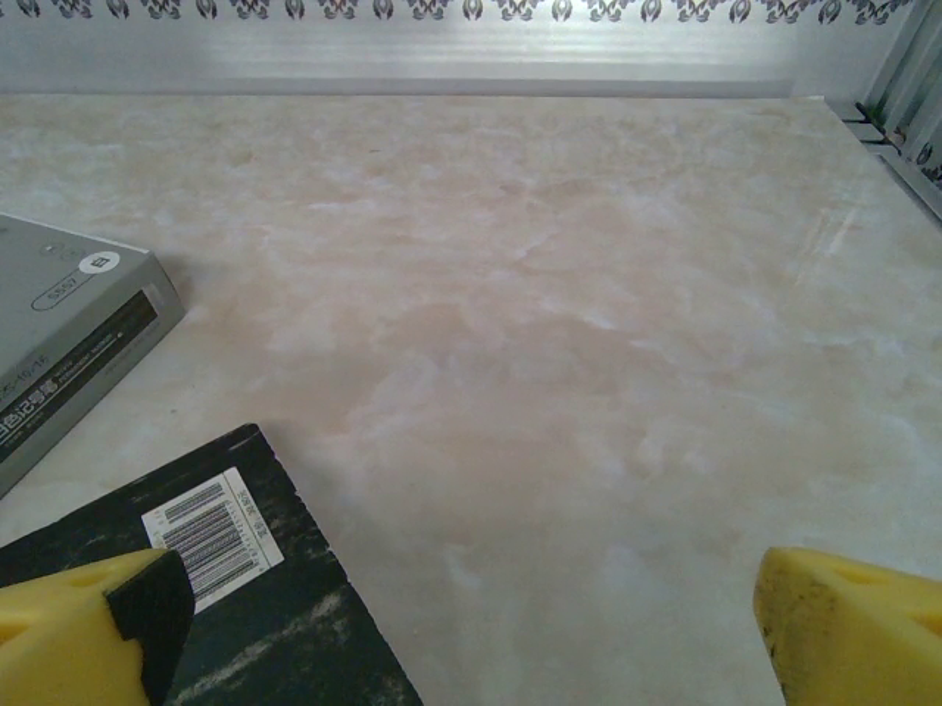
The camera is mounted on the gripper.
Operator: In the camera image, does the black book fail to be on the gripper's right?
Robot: Yes
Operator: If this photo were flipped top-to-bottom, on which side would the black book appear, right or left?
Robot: Left
